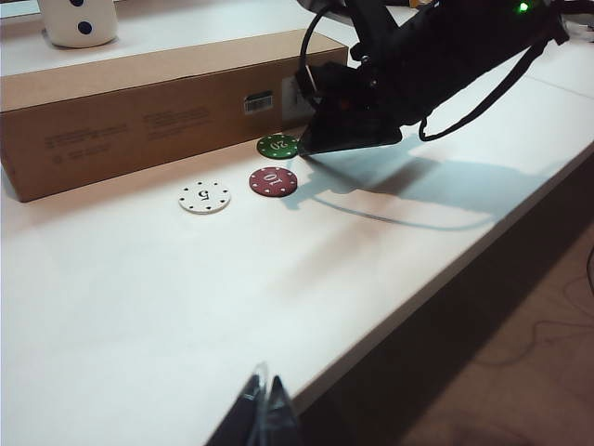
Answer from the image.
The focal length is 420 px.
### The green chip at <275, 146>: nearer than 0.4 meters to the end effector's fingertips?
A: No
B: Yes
B: Yes

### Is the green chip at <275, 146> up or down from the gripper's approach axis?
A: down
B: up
A: down

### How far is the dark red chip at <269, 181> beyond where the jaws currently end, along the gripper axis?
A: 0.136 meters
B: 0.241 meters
B: 0.241 meters

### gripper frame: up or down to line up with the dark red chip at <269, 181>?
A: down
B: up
A: down

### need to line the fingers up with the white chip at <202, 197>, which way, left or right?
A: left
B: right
A: left

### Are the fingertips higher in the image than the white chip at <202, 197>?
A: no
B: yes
A: no

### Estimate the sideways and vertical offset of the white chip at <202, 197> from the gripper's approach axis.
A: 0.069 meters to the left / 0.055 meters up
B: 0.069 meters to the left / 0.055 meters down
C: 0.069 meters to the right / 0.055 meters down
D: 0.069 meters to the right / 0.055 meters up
B: 0.069 meters to the left / 0.055 meters down

